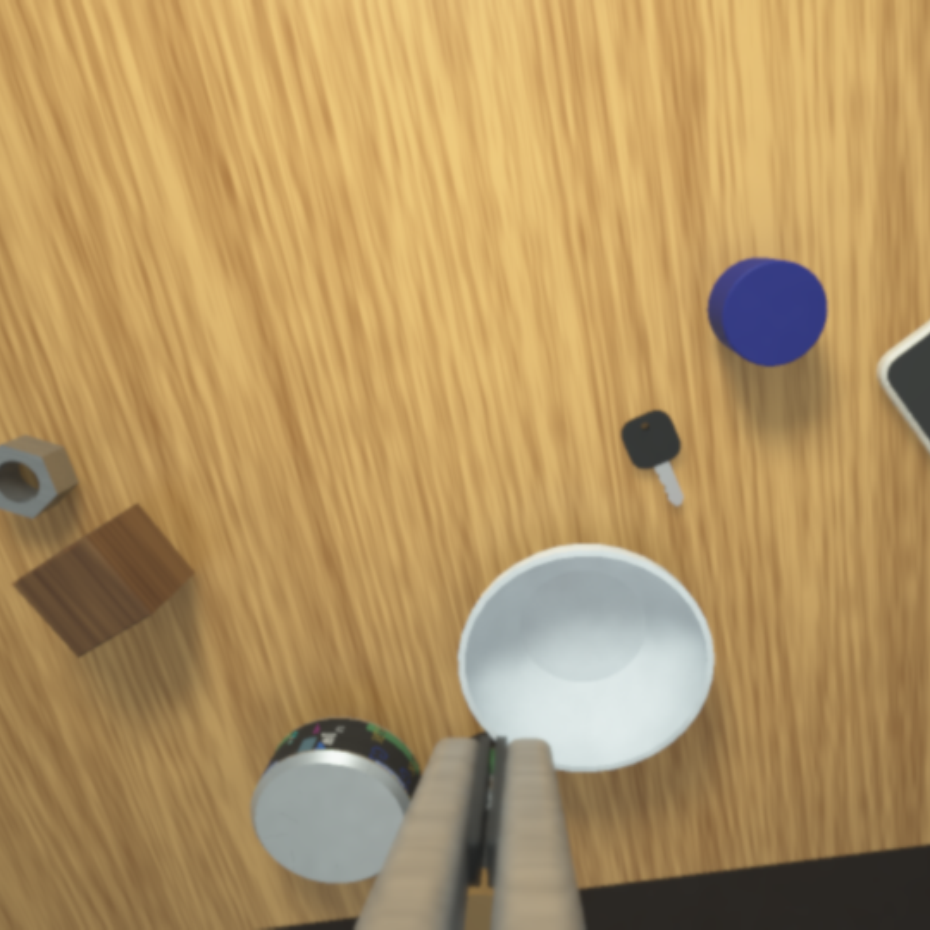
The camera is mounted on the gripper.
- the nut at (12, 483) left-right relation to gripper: Left.
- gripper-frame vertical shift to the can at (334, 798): 0.203 metres down.
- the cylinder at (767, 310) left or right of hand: Right.
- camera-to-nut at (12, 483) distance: 0.353 metres.
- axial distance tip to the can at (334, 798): 0.219 metres.
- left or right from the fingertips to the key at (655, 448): Right.
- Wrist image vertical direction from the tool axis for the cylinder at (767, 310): Up.
